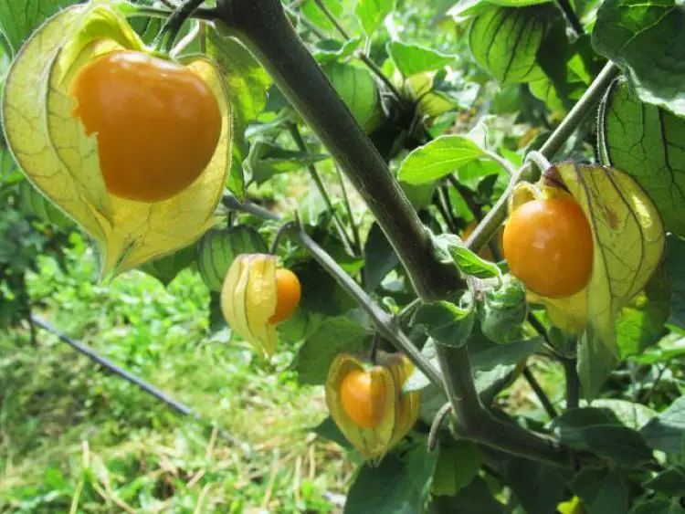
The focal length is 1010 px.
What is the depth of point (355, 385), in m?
0.277
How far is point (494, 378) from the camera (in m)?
0.286
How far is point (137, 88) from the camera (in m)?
0.163
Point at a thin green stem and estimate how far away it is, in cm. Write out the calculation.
Location: (346, 284)
Endpoints: (226, 194), (441, 377)
Size in the image = sqrt((441 - 226)^2 + (377 - 194)^2) = 282 px
Real size: about 7.6 cm
Depth = focal length * real size / size in the image = 1010 * 7.6 / 282 = 27.2 cm
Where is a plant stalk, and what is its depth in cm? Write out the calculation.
Location: (546, 152)
Endpoints: (469, 247), (616, 65)
Size in the image = sqrt((616 - 469)^2 + (247 - 65)^2) = 234 px
Real size: about 4.8 cm
Depth = focal length * real size / size in the image = 1010 * 4.8 / 234 = 20.7 cm
